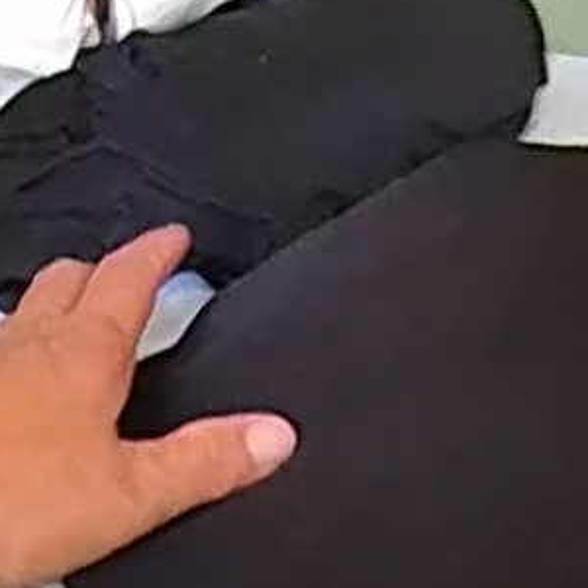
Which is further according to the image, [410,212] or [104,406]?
[410,212]

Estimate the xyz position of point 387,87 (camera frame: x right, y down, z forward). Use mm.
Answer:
(37, -82, 573)

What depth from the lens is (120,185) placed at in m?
0.538

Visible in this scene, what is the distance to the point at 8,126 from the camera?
571mm

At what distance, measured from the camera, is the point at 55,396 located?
372 mm

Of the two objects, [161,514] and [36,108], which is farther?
[36,108]

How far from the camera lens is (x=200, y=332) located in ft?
1.547

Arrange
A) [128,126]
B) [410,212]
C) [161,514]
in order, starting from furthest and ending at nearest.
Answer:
[128,126]
[410,212]
[161,514]

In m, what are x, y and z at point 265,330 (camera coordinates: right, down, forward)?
(-0.009, 0.011, 0.442)

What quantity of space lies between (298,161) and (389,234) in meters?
0.097

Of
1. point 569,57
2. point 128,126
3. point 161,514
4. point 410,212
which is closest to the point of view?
point 161,514

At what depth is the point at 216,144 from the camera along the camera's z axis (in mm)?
542

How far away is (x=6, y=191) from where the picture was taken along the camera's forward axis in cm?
55.4

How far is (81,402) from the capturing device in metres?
0.374

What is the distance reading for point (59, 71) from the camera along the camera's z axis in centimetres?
57.6

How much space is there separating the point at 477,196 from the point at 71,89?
192 millimetres

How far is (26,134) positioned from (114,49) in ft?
0.177

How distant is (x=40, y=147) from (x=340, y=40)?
0.129m

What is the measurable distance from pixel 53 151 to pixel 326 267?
0.497 ft

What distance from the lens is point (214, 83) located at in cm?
56.0

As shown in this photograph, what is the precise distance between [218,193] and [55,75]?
0.310 ft

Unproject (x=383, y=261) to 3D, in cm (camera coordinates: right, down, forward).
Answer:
(2.7, -1.0, 44.9)

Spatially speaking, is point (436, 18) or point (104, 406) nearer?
point (104, 406)
